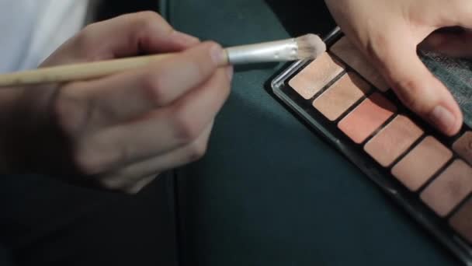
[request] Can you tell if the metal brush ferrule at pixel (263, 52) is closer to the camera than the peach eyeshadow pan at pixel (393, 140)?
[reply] yes
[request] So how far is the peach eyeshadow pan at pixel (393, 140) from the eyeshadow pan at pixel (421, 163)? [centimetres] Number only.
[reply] 1.7
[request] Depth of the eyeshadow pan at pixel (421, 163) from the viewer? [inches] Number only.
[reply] 13.3
